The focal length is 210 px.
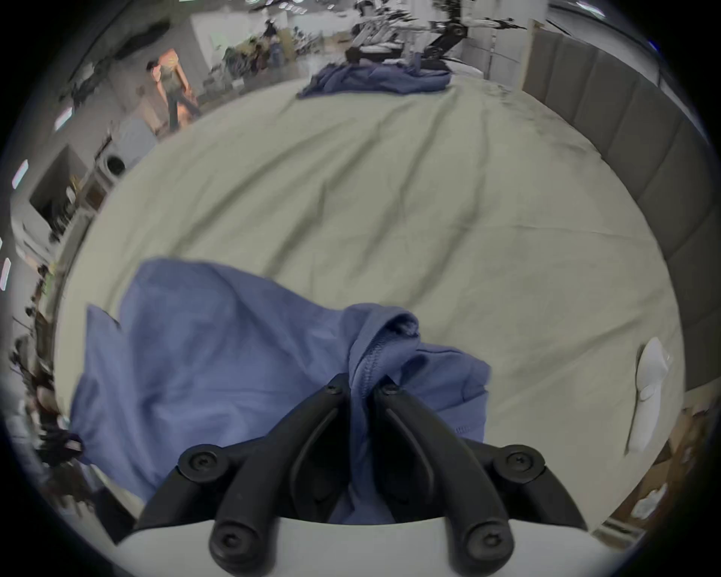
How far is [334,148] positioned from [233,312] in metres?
0.22

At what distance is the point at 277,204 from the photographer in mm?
192

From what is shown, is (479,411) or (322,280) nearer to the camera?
(479,411)

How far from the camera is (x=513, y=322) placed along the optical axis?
0.12m

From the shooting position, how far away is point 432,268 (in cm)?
14.8

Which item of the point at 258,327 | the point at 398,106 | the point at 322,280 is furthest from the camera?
the point at 398,106

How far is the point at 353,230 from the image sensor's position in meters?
0.17

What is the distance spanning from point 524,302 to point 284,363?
174mm

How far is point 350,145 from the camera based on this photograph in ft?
0.74

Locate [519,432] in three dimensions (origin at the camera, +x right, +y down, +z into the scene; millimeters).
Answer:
(106, 95, 94)

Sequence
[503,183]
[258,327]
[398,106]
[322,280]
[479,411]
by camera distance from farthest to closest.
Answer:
[398,106] → [503,183] → [322,280] → [258,327] → [479,411]

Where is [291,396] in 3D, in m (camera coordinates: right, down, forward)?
(-0.041, 0.065, 0.114)

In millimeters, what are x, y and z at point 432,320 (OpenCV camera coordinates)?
(47, 21, 133)

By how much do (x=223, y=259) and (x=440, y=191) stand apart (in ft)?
0.70

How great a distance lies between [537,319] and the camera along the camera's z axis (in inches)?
4.80

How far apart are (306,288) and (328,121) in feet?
0.94

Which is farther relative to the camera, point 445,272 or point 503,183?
point 503,183

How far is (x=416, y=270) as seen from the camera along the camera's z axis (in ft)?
0.49

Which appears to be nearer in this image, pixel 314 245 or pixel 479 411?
pixel 479 411

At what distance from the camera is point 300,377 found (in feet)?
0.39

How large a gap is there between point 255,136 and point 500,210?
0.40m

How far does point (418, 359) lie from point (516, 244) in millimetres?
131

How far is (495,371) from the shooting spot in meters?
0.12
